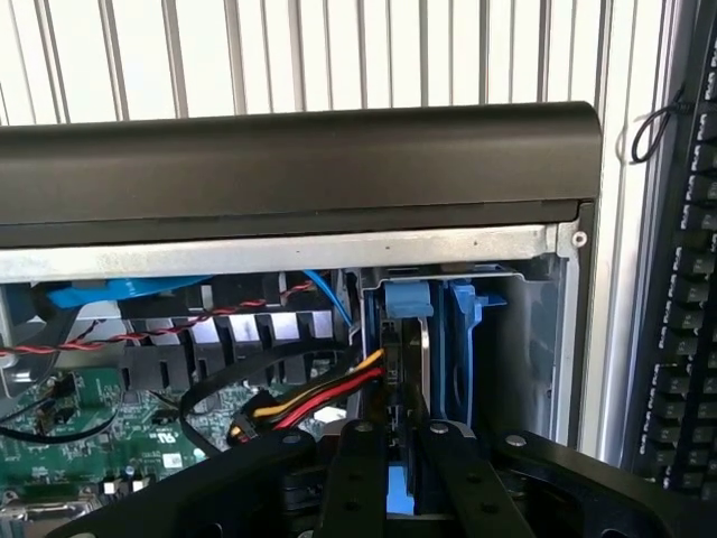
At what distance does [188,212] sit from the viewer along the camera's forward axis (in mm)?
136

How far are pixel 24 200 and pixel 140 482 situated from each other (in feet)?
0.829

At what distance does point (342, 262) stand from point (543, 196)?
0.066 metres

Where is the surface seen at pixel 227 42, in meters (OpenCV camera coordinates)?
(-0.086, -0.153, 0.288)

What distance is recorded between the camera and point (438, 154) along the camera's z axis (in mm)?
135

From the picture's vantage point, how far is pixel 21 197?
135mm

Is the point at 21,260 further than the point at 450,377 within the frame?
No

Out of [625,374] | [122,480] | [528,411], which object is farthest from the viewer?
[625,374]

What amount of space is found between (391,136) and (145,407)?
0.283 metres

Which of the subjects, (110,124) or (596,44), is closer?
(110,124)

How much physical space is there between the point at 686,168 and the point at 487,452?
0.285m

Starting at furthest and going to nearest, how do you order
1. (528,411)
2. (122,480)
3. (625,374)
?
1. (625,374)
2. (122,480)
3. (528,411)

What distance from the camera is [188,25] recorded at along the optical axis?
28.5 cm

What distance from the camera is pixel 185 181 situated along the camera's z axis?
0.442 ft

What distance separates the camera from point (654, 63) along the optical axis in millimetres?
290

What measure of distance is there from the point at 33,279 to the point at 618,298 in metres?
0.356

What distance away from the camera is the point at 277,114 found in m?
0.140

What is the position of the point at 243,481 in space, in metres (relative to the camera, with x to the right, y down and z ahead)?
(-0.023, 0.042, 0.089)

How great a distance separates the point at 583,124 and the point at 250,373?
7.13 inches

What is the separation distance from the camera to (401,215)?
0.455ft

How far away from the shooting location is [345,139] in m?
0.134

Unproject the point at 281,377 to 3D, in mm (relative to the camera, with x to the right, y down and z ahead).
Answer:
(-41, 55, 235)

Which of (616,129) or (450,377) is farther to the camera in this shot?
(616,129)
